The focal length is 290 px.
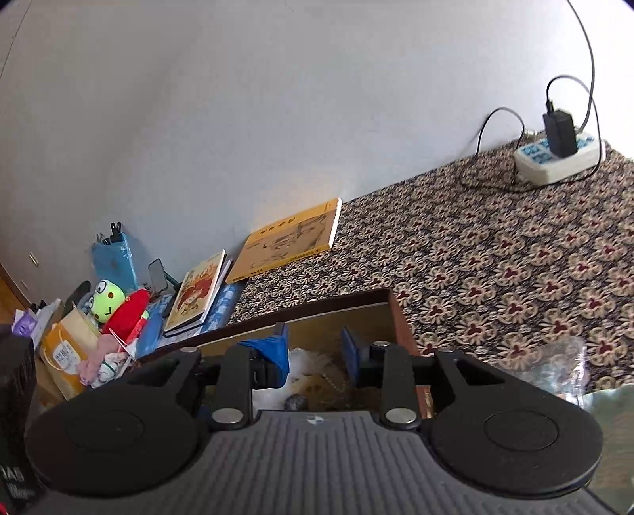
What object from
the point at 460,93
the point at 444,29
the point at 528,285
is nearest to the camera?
the point at 528,285

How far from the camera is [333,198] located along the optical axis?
2.139 feet

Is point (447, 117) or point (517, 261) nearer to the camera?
point (517, 261)

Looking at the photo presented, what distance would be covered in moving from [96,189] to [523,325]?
1.075 metres

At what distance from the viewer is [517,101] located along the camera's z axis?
437 mm

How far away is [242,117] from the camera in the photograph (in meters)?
0.567

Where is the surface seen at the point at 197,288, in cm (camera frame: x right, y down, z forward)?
(-27.4, 6.9, 63.0)

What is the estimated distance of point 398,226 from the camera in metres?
0.466

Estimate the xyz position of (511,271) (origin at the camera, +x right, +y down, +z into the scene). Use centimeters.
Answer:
(21.4, 1.5, 27.7)

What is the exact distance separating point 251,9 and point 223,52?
110mm

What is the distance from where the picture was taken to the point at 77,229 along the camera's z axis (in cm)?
85.4

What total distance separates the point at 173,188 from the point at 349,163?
455 mm

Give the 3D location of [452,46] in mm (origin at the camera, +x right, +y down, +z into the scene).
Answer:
(254, -401, 409)

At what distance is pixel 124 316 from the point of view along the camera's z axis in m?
0.663

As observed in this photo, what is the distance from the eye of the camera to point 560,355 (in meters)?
0.179

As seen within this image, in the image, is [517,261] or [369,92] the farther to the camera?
[369,92]

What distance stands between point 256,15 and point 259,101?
192mm

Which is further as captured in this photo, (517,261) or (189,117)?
(189,117)

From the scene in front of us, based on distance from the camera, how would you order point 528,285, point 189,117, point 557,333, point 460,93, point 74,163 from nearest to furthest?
1. point 557,333
2. point 528,285
3. point 460,93
4. point 189,117
5. point 74,163

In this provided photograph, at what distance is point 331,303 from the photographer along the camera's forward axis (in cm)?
22.6

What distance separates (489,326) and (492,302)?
0.030 meters

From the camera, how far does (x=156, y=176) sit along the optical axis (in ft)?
2.231
